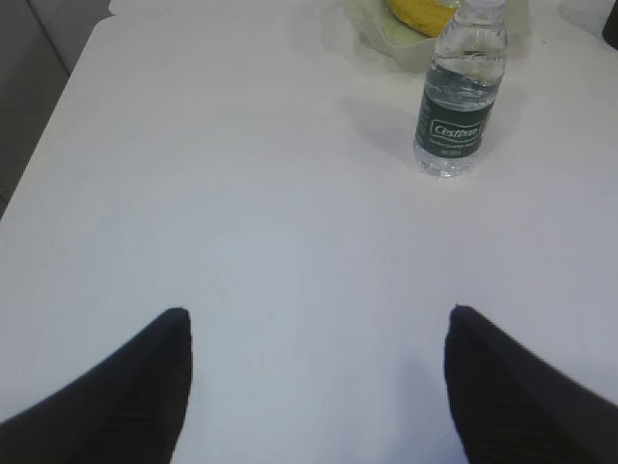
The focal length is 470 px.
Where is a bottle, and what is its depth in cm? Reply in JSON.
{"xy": [468, 60], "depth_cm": 35.4}
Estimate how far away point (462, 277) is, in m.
0.375
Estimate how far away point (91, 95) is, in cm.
54.8
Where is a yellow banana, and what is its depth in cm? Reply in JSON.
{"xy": [428, 16], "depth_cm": 57.0}
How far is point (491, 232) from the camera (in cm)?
40.1
